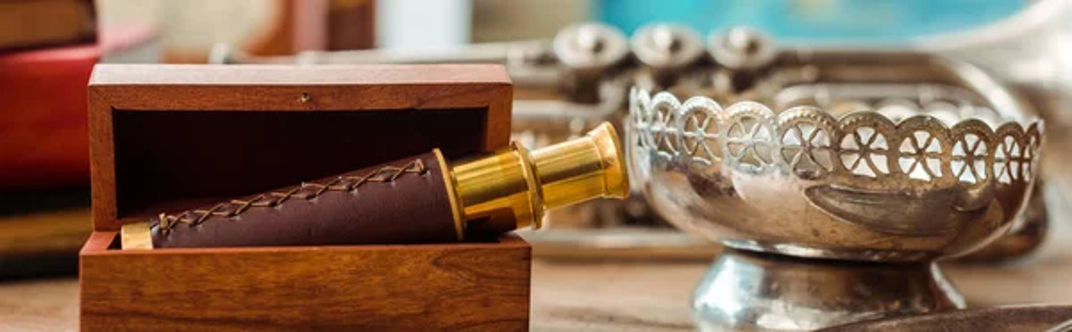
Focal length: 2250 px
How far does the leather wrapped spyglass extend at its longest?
19.3 centimetres, roughly.
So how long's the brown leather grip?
It's about 11.4 centimetres long.
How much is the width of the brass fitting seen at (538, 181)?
Around 3.1 centimetres across.
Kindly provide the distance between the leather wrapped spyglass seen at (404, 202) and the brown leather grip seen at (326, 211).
About 3.0 centimetres.
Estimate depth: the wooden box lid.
It's about 92.2 centimetres away.
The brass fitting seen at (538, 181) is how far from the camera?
87.8 centimetres or so.
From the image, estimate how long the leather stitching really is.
I'd say 10.4 centimetres.
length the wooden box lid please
Around 17.1 centimetres, longest side.
